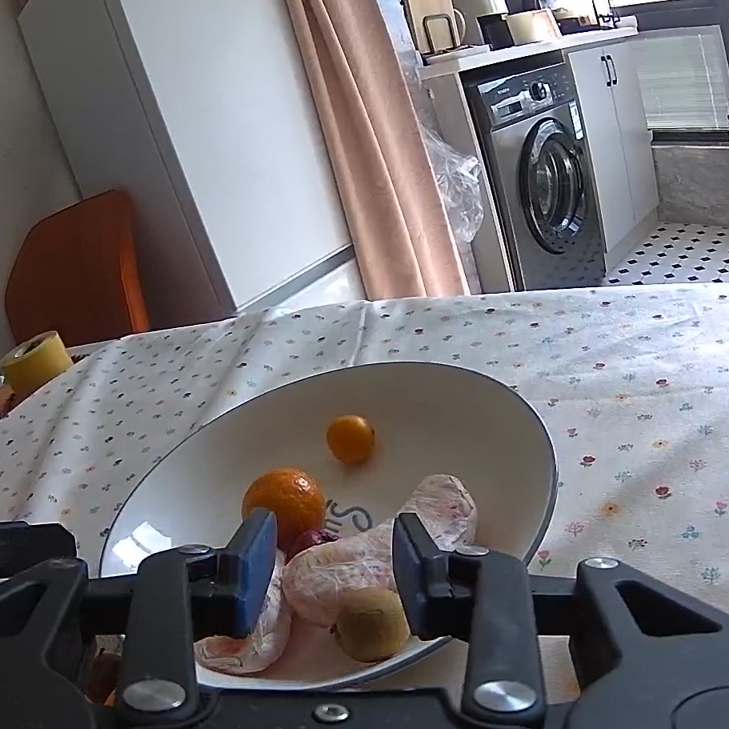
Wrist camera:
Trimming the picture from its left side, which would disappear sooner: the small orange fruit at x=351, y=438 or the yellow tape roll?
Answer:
The yellow tape roll
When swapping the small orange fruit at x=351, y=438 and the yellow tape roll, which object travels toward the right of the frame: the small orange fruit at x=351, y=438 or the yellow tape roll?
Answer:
The yellow tape roll
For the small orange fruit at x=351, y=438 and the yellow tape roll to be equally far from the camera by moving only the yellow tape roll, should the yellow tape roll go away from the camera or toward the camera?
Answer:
Toward the camera
